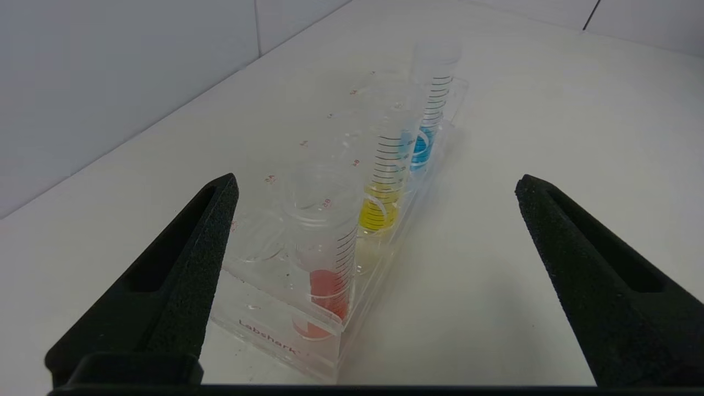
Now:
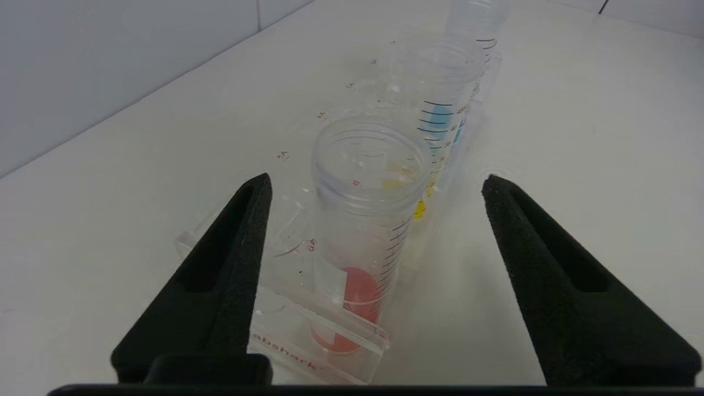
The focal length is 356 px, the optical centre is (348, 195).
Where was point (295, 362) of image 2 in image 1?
[279, 348]
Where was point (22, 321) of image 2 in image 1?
[58, 314]
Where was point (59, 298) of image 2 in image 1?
[87, 296]
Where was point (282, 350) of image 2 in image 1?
[269, 337]
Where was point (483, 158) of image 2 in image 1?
[456, 171]
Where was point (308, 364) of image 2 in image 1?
[289, 349]
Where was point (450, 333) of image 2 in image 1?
[413, 325]
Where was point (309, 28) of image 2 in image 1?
[304, 52]
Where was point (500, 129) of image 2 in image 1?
[474, 144]
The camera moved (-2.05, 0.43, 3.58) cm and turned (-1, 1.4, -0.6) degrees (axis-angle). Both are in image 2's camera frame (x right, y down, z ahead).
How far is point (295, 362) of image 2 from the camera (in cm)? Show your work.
Same point in image 1: (279, 348)
Lens distortion: small
Without the rotation = (279, 348) rotated by (1, -1.4, 0.6) degrees = (269, 341)
Parallax in x = 269 - 295 = -26 px
Pixels from centre = 269 - 348 = -79 px
Depth = (focal length * move right - pixels from centre * move ahead) / parallax = (356 * (-2.05) - (-79) * 3.58) / (-26) = (-729.8 - (-282.82)) / (-26) = -446.98 / (-26) = 17.2 cm
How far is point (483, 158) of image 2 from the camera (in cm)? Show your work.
Same point in image 1: (456, 171)
Lens distortion: small
Without the rotation = (456, 171) rotated by (1, -1.4, 0.6) degrees = (447, 166)
Parallax in x = 447 - 483 = -36 px
Pixels from centre = 447 - 348 = 99 px
Depth = (focal length * move right - pixels from centre * move ahead) / parallax = (356 * (-2.05) - 99 * 3.58) / (-36) = (-729.8 - 354.42) / (-36) = -1084.22 / (-36) = 30.1 cm
